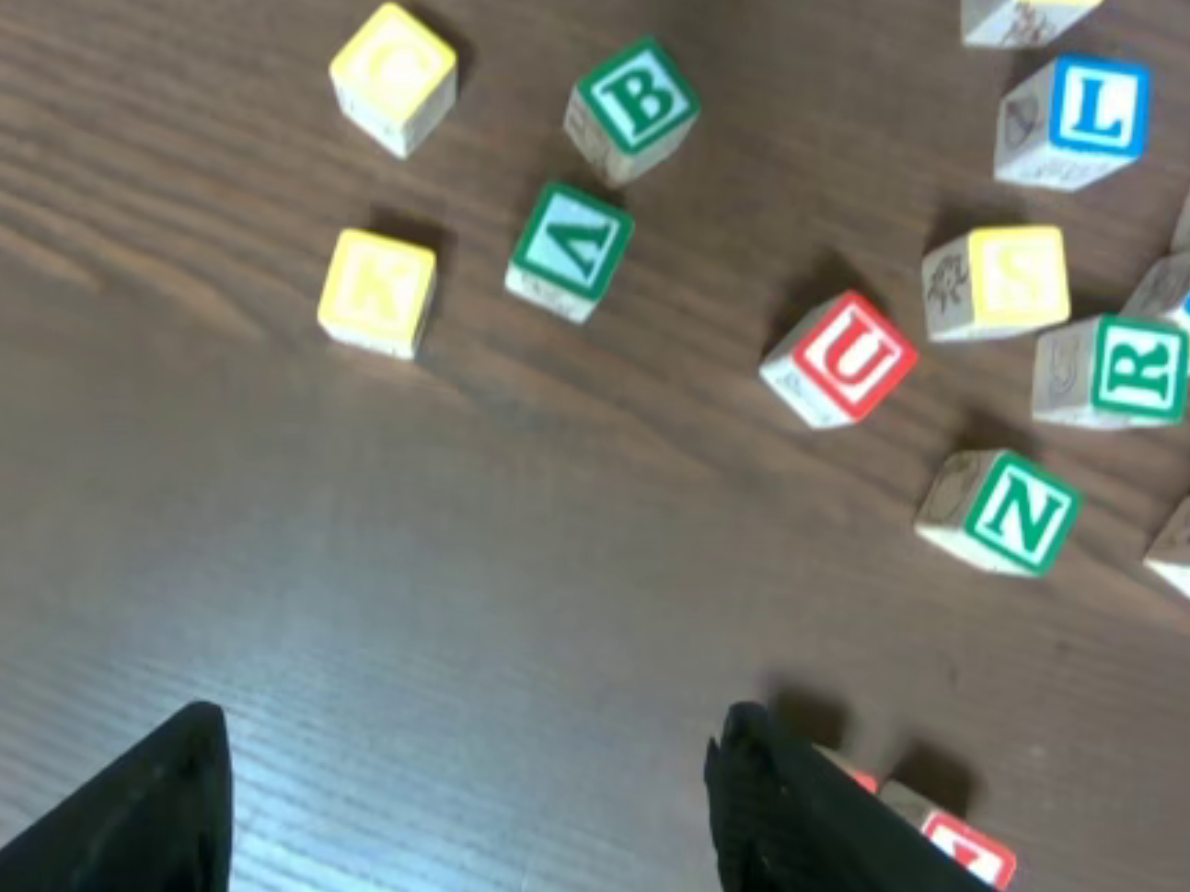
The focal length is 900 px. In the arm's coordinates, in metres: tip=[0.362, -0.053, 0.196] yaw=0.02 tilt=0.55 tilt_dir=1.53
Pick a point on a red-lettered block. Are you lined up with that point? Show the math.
Red-lettered block: pixel (835, 368)
Spot straight below the gripper: (441, 595)
Error right in the image ≈ 0.119 m
Error up in the image ≈ 0.072 m
Image right, in the arm's axes = (cos(yaw), sin(yaw)) = (cos(0.02), sin(0.02)) = (1.000, 0.020)
Image up, in the arm's axes = (-sin(yaw), cos(yaw)) = (-0.020, 1.000)
Move = error right · image right + error up · image up = 0.119 · (1.000, 0.020) + 0.072 · (-0.020, 1.000) = (0.118, 0.074) m
New position = tip + move = (0.362, -0.053) + (0.118, 0.074) = (0.480, 0.021) m
Distance to move = √(0.118² + 0.074²) = 0.139 m
Lined up (within 0.02 m)? 0.139 ≥ 0.02, so no
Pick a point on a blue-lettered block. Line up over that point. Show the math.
Blue-lettered block: pixel (1075, 120)
Spot straight below the gripper: (441, 595)
Error right in the image ≈ 0.198 m
Error up in the image ≈ 0.151 m
Image right, in the arm's axes = (cos(yaw), sin(yaw)) = (cos(0.02), sin(0.02)) = (1.000, 0.020)
Image up, in the arm's axes = (-sin(yaw), cos(yaw)) = (-0.020, 1.000)
Move = error right · image right + error up · image up = 0.198 · (1.000, 0.020) + 0.151 · (-0.020, 1.000) = (0.195, 0.155) m
New position = tip + move = (0.362, -0.053) + (0.195, 0.155) = (0.557, 0.102) m
Distance to move = √(0.195² + 0.155²) = 0.249 m
Lined up before moving (within 0.02 m)? 0.249 ≥ 0.02, so no
